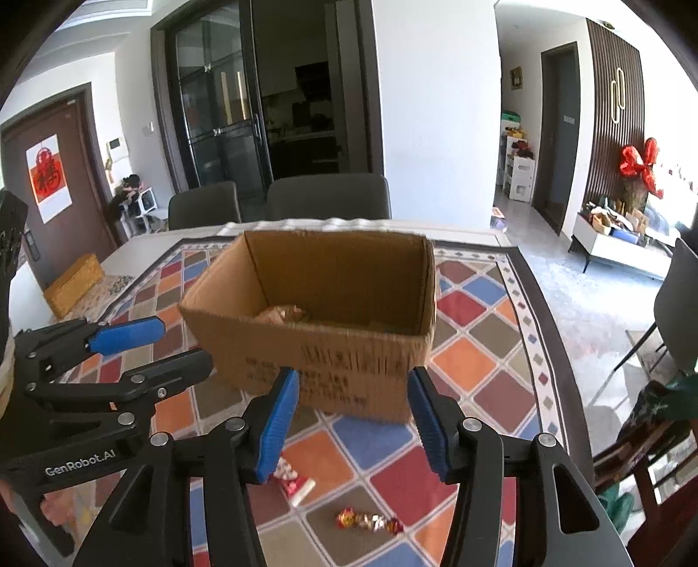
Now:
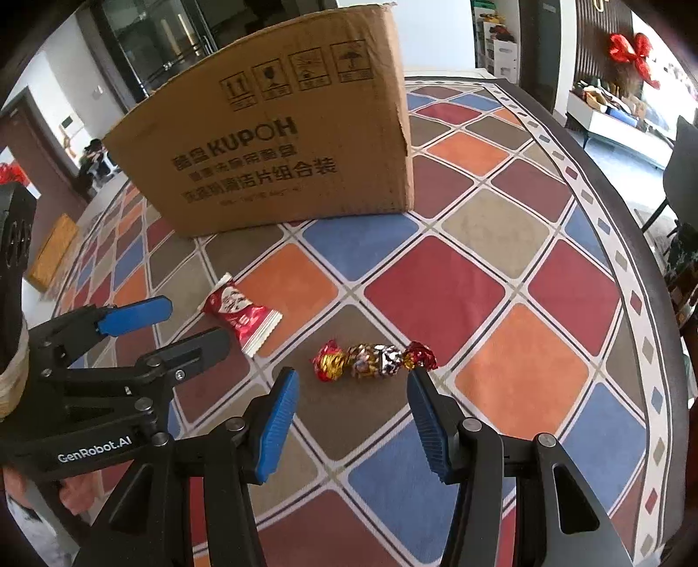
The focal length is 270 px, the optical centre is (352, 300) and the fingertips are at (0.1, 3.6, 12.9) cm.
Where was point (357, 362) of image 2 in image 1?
[361, 523]
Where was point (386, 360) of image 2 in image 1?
[377, 525]
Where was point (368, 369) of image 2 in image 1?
[366, 527]
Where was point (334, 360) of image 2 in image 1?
[348, 517]
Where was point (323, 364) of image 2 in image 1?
[340, 518]
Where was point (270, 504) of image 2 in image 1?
out of view
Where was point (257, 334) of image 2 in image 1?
[299, 493]
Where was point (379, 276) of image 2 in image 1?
[381, 470]
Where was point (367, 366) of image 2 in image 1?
[367, 525]
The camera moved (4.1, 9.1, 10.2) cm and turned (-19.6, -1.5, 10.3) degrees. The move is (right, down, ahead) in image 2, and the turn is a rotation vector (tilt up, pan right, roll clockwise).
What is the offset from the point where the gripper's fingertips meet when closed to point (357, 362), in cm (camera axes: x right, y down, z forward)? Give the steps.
Same point in image 1: (361, 523)
Lens distortion: too large to triangulate
Depth by eye ≈ 13.1 cm
Right of the camera = (x − centre x) × depth ÷ focal length = (357 − 352) × 13.1 ÷ 270 = 0.2 cm
Down from the camera = (y − centre y) × depth ÷ focal length = (362 − 300) × 13.1 ÷ 270 = 3.0 cm
Offset = (right, down, depth) − fingertips = (0.2, 3.0, 13.1) − (0.1, 3.6, 12.9) = (0.1, -0.6, 0.2) cm
Would closing now pinch that exact spot? yes
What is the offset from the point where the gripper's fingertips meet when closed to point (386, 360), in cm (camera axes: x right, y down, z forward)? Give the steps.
Same point in image 1: (377, 525)
Lens distortion: too large to triangulate
Depth by eye ≈ 12.8 cm
Right of the camera = (x − centre x) × depth ÷ focal length = (386 − 352) × 12.8 ÷ 270 = 1.6 cm
Down from the camera = (y − centre y) × depth ÷ focal length = (360 − 300) × 12.8 ÷ 270 = 2.8 cm
Offset = (right, down, depth) − fingertips = (1.6, 2.8, 12.8) − (0.1, 3.6, 12.9) = (1.5, -0.8, -0.1) cm
Would closing now pinch that exact spot? yes
